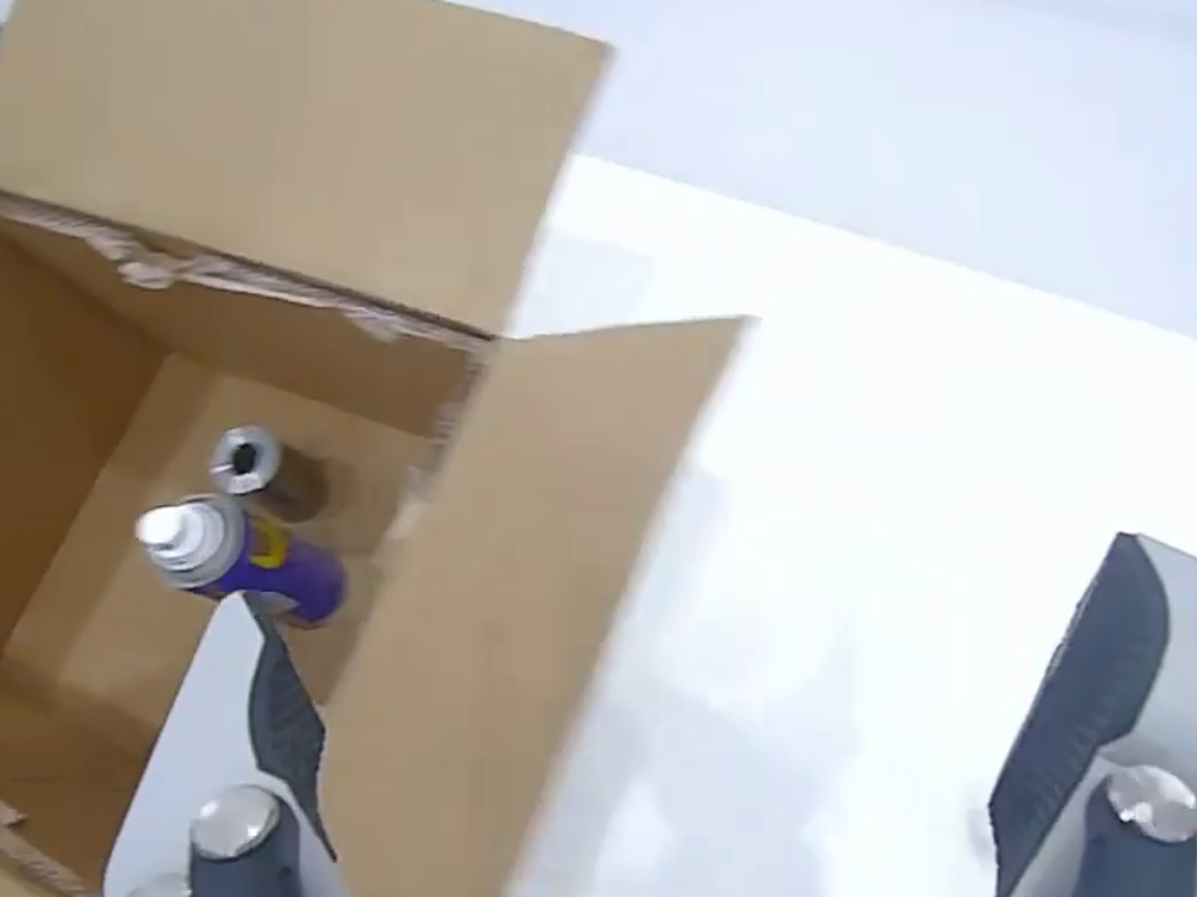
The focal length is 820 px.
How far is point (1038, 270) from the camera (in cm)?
112.9
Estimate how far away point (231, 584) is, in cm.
37.4
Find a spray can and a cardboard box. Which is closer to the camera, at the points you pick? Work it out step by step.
Spray can: at (204, 545), depth ≈ 35.8 cm
Cardboard box: at (219, 195), depth ≈ 32.5 cm
Comparison: 32.5 < 35.8
Answer: cardboard box
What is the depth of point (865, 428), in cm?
44.3
